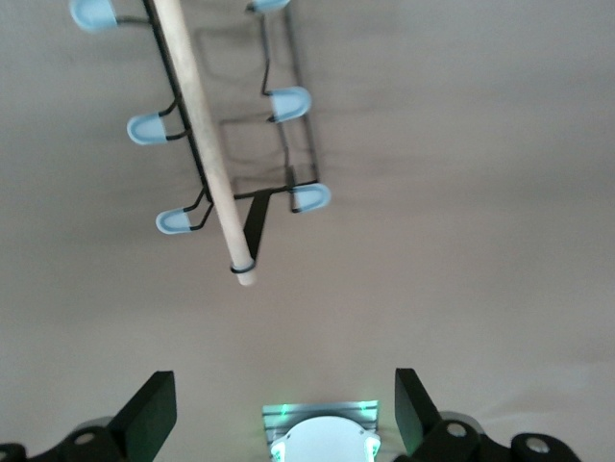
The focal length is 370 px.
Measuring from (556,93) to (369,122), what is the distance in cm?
19.9

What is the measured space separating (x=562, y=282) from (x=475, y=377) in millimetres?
201

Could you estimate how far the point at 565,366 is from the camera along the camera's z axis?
58.4cm

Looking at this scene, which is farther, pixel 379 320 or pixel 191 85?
pixel 379 320

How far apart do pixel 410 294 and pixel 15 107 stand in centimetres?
50.6

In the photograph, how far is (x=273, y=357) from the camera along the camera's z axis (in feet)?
1.83

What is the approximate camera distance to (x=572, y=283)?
0.51m

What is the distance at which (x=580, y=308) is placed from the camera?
1.735 ft

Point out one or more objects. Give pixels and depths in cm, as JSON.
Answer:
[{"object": "rod", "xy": [208, 144], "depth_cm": 22.8}]

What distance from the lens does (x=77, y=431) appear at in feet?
0.34

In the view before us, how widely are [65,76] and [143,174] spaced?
0.386 feet

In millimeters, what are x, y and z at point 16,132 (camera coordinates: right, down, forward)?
(-314, -110, 395)

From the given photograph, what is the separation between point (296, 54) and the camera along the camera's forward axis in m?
0.37

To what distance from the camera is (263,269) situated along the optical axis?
0.48 metres

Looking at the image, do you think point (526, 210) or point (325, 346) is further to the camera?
point (325, 346)

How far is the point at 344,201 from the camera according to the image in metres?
0.44

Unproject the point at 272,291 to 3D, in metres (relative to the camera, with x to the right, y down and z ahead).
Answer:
(-0.051, 0.075, 0.500)

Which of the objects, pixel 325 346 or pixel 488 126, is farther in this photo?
pixel 325 346
